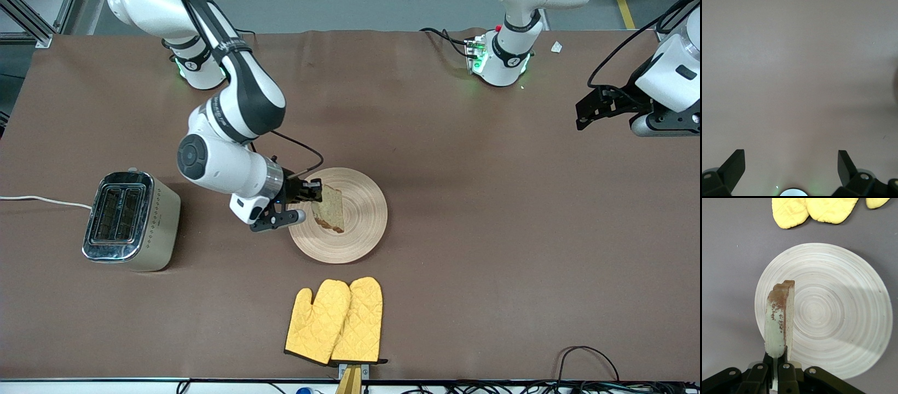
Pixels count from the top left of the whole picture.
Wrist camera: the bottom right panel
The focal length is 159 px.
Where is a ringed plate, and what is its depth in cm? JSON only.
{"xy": [839, 312], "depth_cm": 33.6}
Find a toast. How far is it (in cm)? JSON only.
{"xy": [778, 320], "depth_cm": 13.6}
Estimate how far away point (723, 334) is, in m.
0.553
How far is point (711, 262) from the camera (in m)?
0.510
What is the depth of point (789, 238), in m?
0.372
